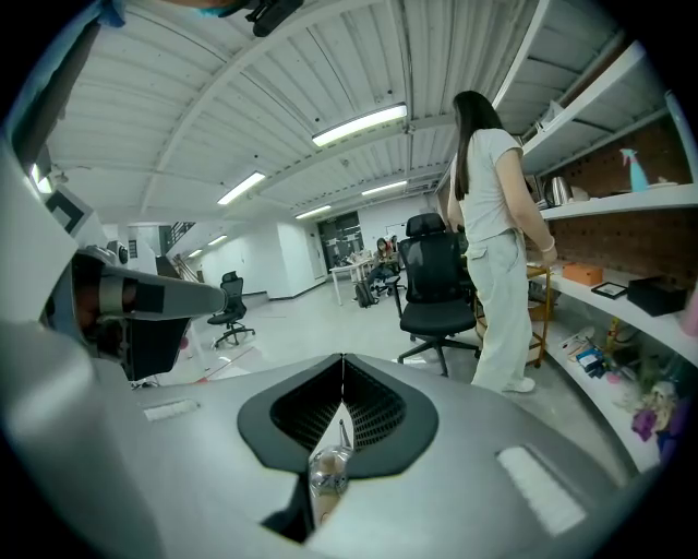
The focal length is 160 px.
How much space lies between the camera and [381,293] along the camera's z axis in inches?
135.59

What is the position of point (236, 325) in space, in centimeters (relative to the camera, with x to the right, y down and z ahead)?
(-208.0, 94.6, 269.7)

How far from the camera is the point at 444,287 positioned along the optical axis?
1.233 m

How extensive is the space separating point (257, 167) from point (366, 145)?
1.898 meters

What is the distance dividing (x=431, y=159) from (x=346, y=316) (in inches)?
156.90

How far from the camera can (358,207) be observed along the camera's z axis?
472.8cm

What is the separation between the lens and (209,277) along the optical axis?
4.905m

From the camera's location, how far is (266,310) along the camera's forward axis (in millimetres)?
3845

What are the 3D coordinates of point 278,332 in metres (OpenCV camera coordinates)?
(-1.061, 0.882, 2.383)

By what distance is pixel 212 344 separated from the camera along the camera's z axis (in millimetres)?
2107

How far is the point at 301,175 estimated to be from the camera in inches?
123.19

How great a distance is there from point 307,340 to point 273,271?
313.6cm

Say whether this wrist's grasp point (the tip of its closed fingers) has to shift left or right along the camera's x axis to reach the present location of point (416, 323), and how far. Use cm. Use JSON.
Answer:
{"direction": "right", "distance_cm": 44.2}

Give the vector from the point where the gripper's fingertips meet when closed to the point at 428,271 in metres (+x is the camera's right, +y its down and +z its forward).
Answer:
(0.671, -0.087, 1.178)

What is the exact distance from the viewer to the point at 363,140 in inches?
85.80

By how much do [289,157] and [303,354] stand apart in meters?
3.019

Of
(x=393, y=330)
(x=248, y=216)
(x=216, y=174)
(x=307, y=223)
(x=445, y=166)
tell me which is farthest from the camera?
(x=307, y=223)

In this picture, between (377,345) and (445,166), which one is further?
(445,166)

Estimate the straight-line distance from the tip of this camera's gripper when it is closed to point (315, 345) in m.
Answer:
1.919

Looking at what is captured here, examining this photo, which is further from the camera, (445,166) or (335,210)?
(335,210)

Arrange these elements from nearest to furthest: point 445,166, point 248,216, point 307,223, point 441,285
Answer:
point 441,285
point 445,166
point 248,216
point 307,223

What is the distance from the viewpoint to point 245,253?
4672 millimetres

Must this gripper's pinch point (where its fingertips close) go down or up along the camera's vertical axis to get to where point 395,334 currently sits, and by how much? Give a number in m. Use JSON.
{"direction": "down", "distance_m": 0.593}

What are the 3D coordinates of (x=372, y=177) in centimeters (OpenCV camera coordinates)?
(65.1, -253.7, 390.9)

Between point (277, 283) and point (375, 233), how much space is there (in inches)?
126.65

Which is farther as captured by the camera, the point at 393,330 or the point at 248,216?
the point at 248,216

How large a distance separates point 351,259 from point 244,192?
2.694m
